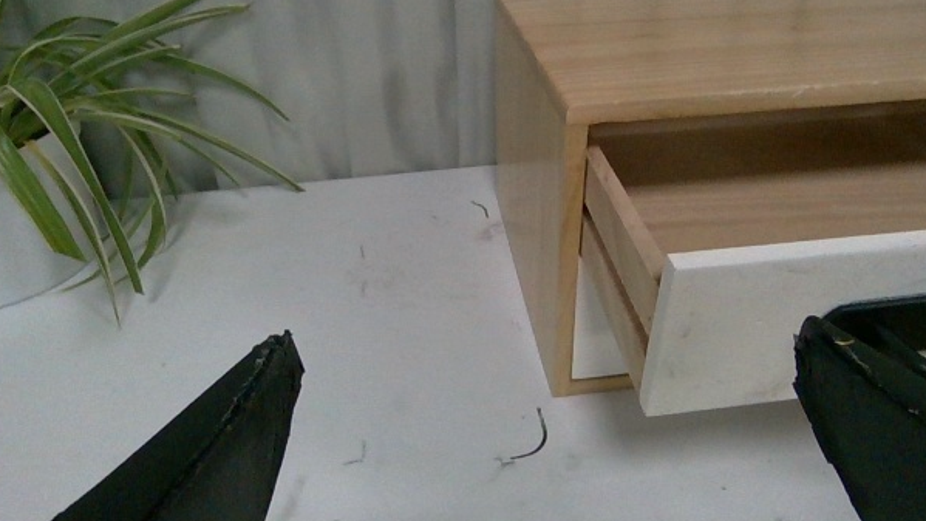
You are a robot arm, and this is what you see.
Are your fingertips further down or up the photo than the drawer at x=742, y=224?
In the photo, the fingertips appear further down.

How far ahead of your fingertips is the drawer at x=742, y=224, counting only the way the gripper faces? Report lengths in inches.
About 8.5 inches.

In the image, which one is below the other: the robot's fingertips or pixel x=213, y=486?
In the image, pixel x=213, y=486 is below the robot's fingertips.

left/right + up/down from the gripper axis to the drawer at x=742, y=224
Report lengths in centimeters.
The gripper should go 14.4 centimeters right and 11.9 centimeters down.

